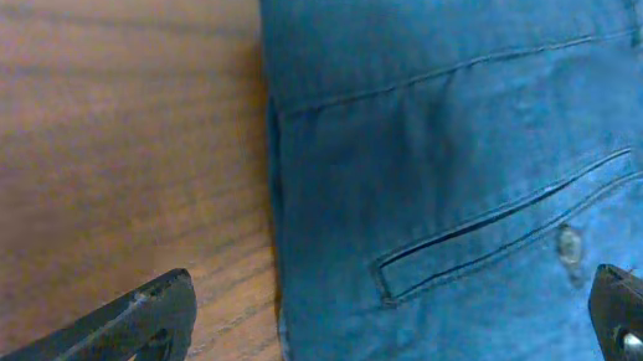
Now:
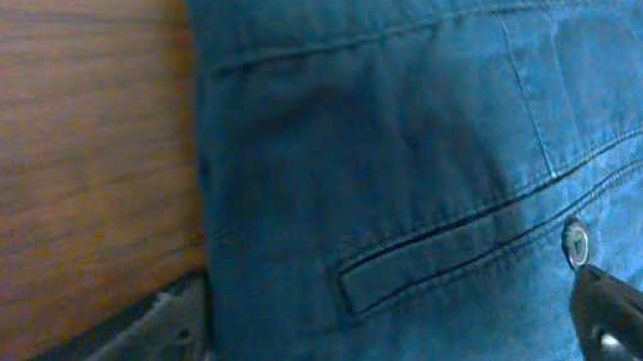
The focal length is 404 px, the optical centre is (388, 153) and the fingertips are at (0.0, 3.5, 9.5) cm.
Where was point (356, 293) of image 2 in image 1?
[393, 282]
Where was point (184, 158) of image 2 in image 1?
[259, 177]
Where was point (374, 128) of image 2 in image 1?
[405, 153]
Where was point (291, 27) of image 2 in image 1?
[343, 80]
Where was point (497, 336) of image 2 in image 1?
[503, 318]
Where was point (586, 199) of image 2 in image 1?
[577, 208]
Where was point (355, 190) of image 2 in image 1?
[391, 202]
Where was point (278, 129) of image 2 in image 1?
[332, 155]
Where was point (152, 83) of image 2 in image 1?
[236, 120]
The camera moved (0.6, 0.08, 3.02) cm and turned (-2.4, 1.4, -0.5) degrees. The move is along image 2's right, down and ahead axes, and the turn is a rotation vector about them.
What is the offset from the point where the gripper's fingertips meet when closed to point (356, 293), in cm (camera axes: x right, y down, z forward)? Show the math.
Match in image 1: (393, 282)
Lens distortion: small
Corrected for the turn = (393, 282) rotated by (2.4, -1.4, 0.5) degrees = (382, 264)
Disparity in y = 264 - 293 = -29 px
Pixels from centre = 264 - 153 = 111 px
Depth = (focal length × move down - pixels from centre × move ahead) / disparity = (404 × 0.08 - 111 × 3.02) / (-29) = (32.32 - 335.22) / (-29) = -302.9 / (-29) = 10.4 cm
Right of the camera = (x - centre x) × depth / focal length = (356 - 388) × 10.4 / 404 = -0.8 cm
Down from the camera = (y - centre y) × depth / focal length = (293 - 153) × 10.4 / 404 = 3.6 cm
From the fingertips = (right, down, depth) - fingertips = (-0.8, 3.6, 10.4) - (0.0, 3.5, 9.5) = (-0.8, 0.1, 0.9) cm
Would the fingertips close on that exact spot? maybe
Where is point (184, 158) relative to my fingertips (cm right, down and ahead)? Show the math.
Match in image 1: (259, 177)
Lens distortion: small
Corrected for the turn = (259, 177) rotated by (2.4, -1.4, 0.5) degrees = (248, 159)
Disparity in x = 248 - 184 = 64 px
Pixels from centre = 248 - 388 = -140 px
Depth = (focal length × move right - pixels from centre × move ahead) / disparity = (404 × 0.6 - (-140) × 3.02) / 64 = (242.4 - (-422.8)) / 64 = 665.2 / 64 = 10.4 cm
Right of the camera = (x - centre x) × depth / focal length = (184 - 388) × 10.4 / 404 = -5.3 cm
Down from the camera = (y - centre y) × depth / focal length = (158 - 153) × 10.4 / 404 = 0.1 cm
From the fingertips = (right, down, depth) - fingertips = (-5.3, 0.1, 10.4) - (0.0, 3.5, 9.5) = (-5.3, -3.4, 0.9) cm
Would the fingertips close on that exact spot? no
